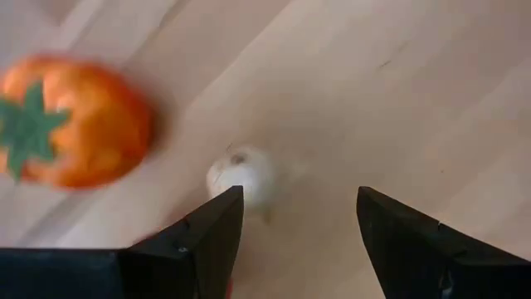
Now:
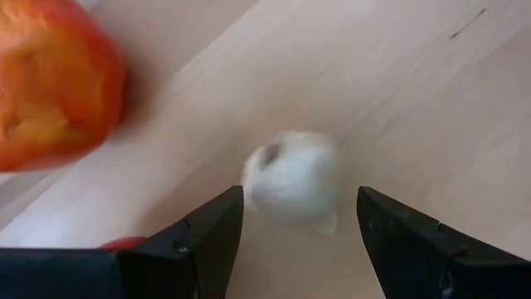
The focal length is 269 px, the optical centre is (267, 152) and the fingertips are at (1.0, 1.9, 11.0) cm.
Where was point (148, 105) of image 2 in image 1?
[168, 133]
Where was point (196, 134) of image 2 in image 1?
[206, 151]
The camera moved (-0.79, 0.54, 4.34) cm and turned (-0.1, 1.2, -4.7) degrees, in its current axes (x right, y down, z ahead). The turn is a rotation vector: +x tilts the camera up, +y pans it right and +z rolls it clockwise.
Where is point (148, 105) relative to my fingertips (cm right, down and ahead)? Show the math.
In image 1: (168, 133)
Lens distortion: small, but the shift is too small to rely on once the turn is undone
Estimated depth ≈ 13.9 cm
Right of the camera = (x - centre x) × depth / focal length = (148 - 267) × 13.9 / 269 = -6.1 cm
Down from the camera = (y - centre y) × depth / focal length = (105 - 152) × 13.9 / 269 = -2.4 cm
Offset = (right, down, depth) - fingertips = (-6.1, -2.4, 13.9) - (1.0, 1.9, 11.0) = (-7.1, -4.3, 2.9) cm
Between the fingers? no
